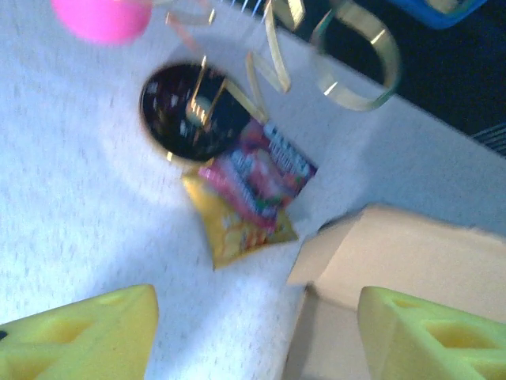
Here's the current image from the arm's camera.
Would the paper box at (412, 253) appear on the right or left if this photo were shown mirrored? left
If the left half of the photo were blacked out, could you still see the part of the paper box at (412, 253)? yes
